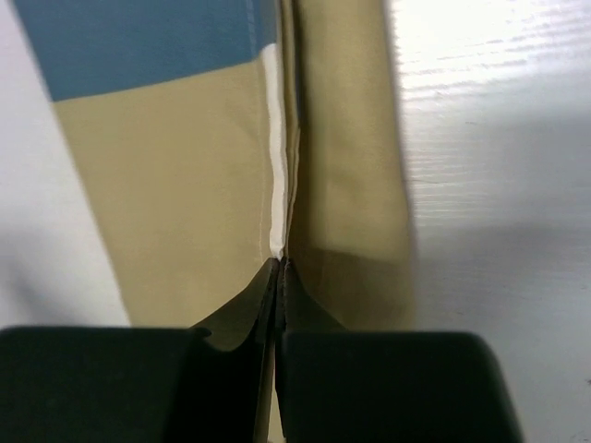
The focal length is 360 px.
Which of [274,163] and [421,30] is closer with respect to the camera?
[421,30]

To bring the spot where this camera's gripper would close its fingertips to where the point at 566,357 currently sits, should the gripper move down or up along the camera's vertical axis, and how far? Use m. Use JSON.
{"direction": "down", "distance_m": 0.034}

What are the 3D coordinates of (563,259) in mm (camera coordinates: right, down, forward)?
(96, 12, 128)

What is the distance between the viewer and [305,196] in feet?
0.532

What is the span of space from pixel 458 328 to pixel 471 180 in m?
0.063

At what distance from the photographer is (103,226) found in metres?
0.238

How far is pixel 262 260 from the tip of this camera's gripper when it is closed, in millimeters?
39

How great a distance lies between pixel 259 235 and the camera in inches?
7.20

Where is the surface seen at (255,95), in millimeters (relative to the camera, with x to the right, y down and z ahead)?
(-18, -58, 160)

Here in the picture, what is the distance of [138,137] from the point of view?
200 mm

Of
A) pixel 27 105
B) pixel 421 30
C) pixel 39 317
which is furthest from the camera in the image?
pixel 39 317

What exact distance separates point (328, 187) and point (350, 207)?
0.013 meters

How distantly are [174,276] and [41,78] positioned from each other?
0.149 meters

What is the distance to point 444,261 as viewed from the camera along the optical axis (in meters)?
0.147

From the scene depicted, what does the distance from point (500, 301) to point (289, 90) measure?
0.120 m

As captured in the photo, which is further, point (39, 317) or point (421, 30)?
point (39, 317)

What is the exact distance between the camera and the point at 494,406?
0.030 m

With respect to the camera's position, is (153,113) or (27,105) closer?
(153,113)

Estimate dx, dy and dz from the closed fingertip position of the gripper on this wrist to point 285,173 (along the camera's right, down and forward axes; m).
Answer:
(0.002, -0.040, 0.009)

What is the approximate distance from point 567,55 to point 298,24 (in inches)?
3.63

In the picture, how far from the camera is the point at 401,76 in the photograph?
0.440 feet

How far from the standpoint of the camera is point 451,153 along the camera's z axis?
0.134 m

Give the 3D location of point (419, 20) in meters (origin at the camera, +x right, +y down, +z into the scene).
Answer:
(0.044, -0.073, 0.126)

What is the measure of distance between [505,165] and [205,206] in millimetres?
140

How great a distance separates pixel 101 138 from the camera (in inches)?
8.43

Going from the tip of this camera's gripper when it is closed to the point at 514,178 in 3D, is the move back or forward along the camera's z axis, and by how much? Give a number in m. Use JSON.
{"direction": "back", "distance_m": 0.022}

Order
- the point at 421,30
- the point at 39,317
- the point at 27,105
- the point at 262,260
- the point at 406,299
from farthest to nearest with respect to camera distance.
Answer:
the point at 39,317
the point at 27,105
the point at 262,260
the point at 406,299
the point at 421,30
